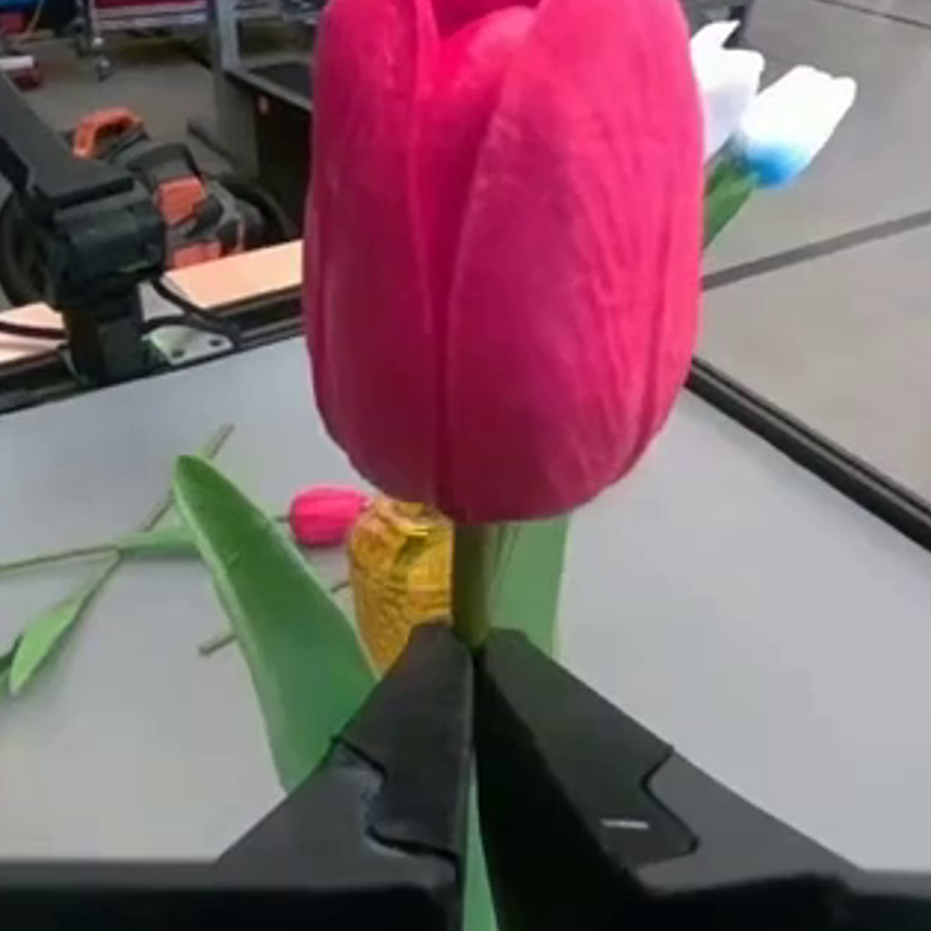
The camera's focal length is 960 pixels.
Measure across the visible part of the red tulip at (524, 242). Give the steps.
True span ≈ 3.7 cm
Endpoints: (305, 242), (701, 242)
Span in the image = 701 − 305 = 396 px
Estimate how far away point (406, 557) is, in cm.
44.6
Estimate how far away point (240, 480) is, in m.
0.615
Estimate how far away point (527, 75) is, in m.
0.079
